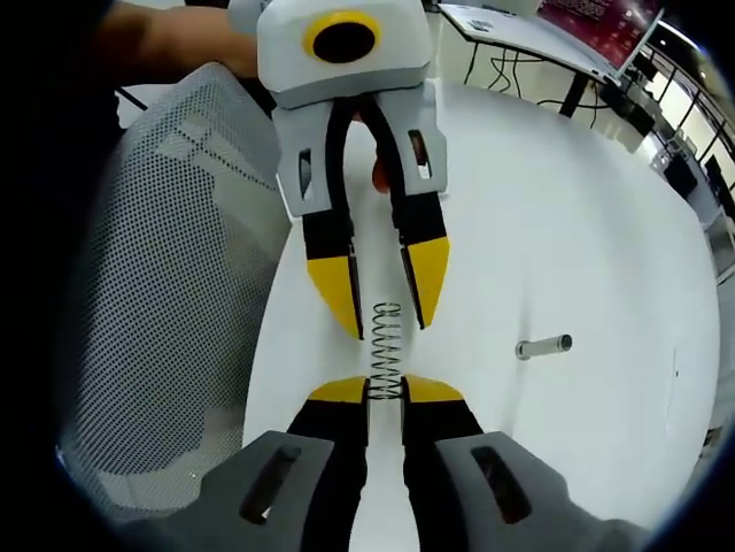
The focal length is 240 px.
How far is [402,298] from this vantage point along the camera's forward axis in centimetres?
19.1

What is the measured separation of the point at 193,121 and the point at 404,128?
172 millimetres

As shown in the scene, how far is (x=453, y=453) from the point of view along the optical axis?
4.8cm

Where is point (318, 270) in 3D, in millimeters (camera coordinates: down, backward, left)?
(0, -118, 29)

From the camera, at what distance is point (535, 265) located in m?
0.196

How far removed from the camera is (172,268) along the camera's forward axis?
0.139 meters

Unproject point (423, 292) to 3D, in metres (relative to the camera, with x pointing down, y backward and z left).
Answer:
(0.010, -0.119, -0.023)

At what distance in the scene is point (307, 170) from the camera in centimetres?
11.4

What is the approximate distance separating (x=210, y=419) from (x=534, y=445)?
0.287m

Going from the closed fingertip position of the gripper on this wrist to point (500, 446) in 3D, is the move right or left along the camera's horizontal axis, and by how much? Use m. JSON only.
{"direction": "right", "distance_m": 0.029}

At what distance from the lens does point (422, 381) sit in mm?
104

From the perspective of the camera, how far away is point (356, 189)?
0.234m

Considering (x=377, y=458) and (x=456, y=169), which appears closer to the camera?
(x=377, y=458)

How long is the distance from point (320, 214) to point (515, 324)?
0.562 feet

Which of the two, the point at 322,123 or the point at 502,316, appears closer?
the point at 322,123

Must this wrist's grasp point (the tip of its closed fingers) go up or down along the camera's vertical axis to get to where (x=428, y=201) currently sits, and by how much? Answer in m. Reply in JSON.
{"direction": "up", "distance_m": 0.095}

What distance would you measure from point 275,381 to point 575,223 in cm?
34.8

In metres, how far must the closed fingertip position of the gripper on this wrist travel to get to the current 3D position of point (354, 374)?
0.052

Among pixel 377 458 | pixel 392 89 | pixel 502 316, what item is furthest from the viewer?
pixel 502 316

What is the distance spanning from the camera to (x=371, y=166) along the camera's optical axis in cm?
24.5

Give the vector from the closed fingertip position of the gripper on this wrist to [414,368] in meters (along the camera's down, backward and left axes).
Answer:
(0.010, -0.045, -0.023)

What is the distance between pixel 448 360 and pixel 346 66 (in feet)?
0.632

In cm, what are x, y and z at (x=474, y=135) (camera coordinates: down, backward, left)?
(-17.8, -26.4, -12.7)

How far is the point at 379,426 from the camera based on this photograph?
15.5 centimetres

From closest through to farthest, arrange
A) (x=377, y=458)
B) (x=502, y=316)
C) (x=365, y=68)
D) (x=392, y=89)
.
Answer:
(x=365, y=68), (x=392, y=89), (x=377, y=458), (x=502, y=316)

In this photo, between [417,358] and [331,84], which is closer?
[331,84]

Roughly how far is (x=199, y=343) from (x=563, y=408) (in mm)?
322
